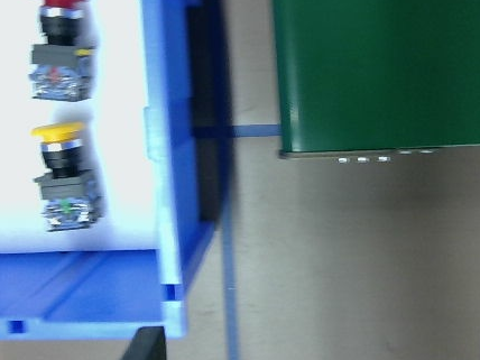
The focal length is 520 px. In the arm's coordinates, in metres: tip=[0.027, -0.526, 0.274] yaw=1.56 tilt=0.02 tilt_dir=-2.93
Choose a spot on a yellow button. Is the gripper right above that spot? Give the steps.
Yellow button: pixel (60, 132)
Going straight down, the gripper lands at: (308, 186)
Offset right in the picture ≈ -0.180 m
Offset up in the picture ≈ 0.054 m
Picture right, in the arm's axes = (cos(yaw), sin(yaw)) = (cos(1.56), sin(1.56)) = (0.011, 1.000)
Picture up, in the arm's axes = (-sin(yaw), cos(yaw)) = (-1.000, 0.011)
Move = offset right · picture right + offset up · picture up = -0.180 · (0.011, 1.000) + 0.054 · (-1.000, 0.011) = (-0.056, -0.179) m
Target = tip + move = (0.027, -0.526) + (-0.056, -0.179) = (-0.029, -0.705) m
Distance to move = √((-0.056)² + (-0.179)²) = 0.188 m
Lined up (within 0.02 m)? 0.188 ≥ 0.02, so no
